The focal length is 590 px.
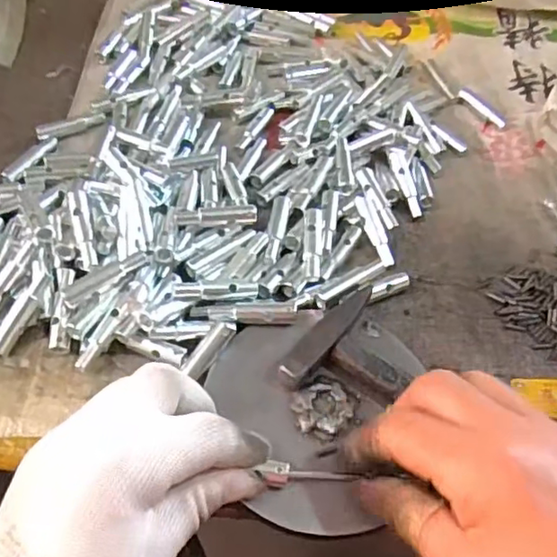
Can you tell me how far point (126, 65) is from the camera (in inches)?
19.56

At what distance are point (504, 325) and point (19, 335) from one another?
0.290 m

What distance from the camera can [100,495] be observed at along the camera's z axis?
0.228 metres

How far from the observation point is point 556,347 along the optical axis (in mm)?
365

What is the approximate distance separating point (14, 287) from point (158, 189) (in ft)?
0.360

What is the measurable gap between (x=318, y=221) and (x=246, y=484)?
0.177m

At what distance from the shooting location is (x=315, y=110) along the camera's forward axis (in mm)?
458

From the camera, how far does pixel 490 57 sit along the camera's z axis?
0.542 metres

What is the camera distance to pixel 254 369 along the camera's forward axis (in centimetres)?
33.1

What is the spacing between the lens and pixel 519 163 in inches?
18.48

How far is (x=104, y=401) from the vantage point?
271mm

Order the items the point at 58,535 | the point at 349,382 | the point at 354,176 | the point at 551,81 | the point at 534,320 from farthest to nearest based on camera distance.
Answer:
the point at 551,81 > the point at 354,176 > the point at 534,320 > the point at 349,382 > the point at 58,535

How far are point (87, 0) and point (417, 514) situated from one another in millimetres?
530

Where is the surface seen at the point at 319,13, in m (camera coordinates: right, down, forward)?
(0.038, -0.247, 0.553)

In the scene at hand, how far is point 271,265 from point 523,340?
0.534 ft

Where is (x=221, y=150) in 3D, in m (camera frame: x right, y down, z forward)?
(-0.042, -0.095, 0.440)

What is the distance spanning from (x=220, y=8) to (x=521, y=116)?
0.923 ft

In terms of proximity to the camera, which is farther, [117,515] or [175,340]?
[175,340]

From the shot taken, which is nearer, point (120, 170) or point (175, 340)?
point (175, 340)

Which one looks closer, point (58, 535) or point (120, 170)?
point (58, 535)

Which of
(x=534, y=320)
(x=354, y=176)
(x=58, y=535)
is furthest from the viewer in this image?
(x=354, y=176)

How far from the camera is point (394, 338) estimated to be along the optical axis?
35.3 cm

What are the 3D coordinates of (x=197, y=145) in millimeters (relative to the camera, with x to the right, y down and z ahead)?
(-61, -99, 443)
